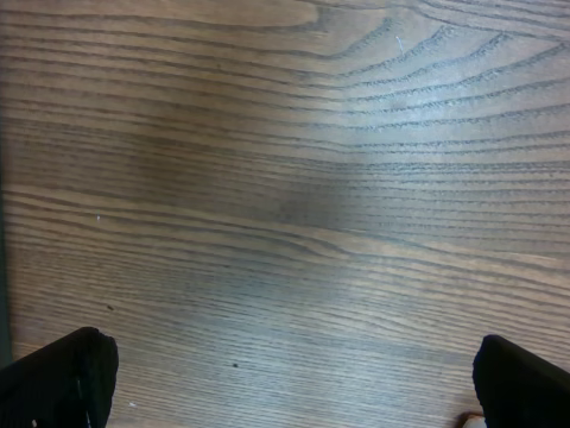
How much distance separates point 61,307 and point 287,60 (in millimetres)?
216

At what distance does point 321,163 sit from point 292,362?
13.4 cm

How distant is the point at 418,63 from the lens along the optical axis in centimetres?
20.9

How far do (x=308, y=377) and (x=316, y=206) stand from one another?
0.12 m

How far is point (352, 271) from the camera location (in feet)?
0.79

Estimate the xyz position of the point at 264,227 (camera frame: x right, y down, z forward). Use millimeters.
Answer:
(-13, 8, 237)

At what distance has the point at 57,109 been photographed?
0.23 metres

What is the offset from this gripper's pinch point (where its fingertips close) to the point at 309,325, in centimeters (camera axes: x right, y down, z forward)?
(1.5, 3.8, 15.6)

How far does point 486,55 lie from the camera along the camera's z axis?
20.6 centimetres

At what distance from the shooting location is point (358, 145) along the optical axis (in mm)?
222

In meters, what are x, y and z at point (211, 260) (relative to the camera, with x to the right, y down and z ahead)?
(-0.046, 0.030, 0.244)

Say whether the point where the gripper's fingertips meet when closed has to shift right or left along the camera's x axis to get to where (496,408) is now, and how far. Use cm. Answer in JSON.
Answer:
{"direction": "right", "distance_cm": 4.7}

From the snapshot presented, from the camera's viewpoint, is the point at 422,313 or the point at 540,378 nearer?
the point at 540,378

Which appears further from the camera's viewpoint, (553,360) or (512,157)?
(553,360)

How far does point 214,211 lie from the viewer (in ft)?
0.77

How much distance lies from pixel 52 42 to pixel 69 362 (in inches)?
8.07

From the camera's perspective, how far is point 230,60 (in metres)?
0.21

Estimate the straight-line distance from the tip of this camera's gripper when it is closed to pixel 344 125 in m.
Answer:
0.15

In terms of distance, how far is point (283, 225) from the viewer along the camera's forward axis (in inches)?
9.29

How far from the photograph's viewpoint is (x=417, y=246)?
0.23 meters

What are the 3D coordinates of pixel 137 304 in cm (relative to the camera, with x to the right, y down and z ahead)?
(-9.7, 6.0, 25.5)

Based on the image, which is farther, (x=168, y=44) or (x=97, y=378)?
(x=168, y=44)

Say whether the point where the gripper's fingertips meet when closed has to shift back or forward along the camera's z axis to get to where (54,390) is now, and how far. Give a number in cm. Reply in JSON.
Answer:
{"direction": "back", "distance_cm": 1.9}

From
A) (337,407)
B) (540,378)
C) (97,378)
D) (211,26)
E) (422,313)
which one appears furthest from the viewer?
(337,407)

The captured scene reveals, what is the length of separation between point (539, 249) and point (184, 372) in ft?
0.80

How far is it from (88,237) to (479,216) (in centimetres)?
24.1

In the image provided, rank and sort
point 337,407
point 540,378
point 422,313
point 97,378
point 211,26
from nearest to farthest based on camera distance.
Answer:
point 540,378 < point 97,378 < point 211,26 < point 422,313 < point 337,407
